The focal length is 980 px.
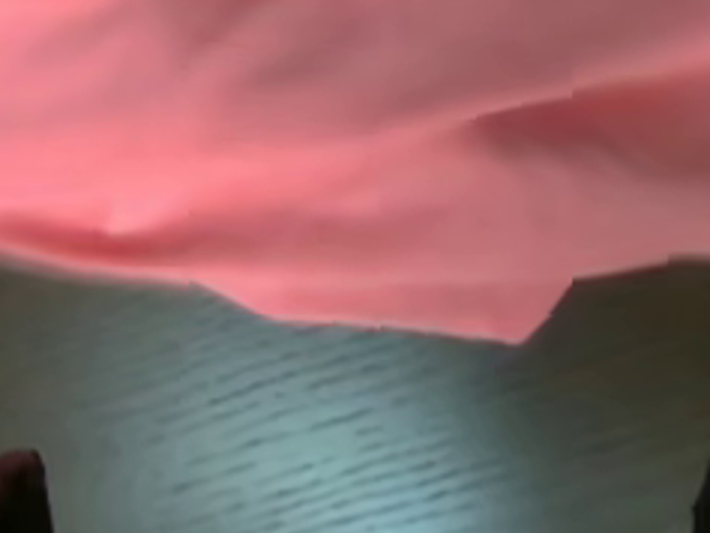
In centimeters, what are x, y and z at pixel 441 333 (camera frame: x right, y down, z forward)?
(2.3, 1.7, 26.2)

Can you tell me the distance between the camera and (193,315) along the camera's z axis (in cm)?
26.2

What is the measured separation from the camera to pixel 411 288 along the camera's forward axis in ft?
0.824

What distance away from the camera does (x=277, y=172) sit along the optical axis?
0.236 m

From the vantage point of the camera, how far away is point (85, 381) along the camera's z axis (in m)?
0.269

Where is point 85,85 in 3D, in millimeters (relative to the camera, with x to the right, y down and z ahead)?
(-63, -43, 226)

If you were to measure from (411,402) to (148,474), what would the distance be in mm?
76

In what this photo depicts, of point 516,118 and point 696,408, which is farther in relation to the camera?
point 696,408

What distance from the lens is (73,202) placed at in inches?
9.58

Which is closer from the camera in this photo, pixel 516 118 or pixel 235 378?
pixel 516 118

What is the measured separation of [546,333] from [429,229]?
0.048 meters

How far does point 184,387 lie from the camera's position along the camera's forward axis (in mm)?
269

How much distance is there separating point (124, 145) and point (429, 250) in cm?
7.8

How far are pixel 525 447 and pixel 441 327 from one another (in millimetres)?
44

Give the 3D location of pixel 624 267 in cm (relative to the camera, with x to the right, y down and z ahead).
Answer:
(7.1, 0.0, 25.4)

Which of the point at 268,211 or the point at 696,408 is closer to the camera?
the point at 268,211

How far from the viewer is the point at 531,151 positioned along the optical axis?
233 mm

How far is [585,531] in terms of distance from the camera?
280 mm

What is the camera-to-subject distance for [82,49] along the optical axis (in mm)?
225

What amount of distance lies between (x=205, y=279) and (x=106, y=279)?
28 millimetres

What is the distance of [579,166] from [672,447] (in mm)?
90
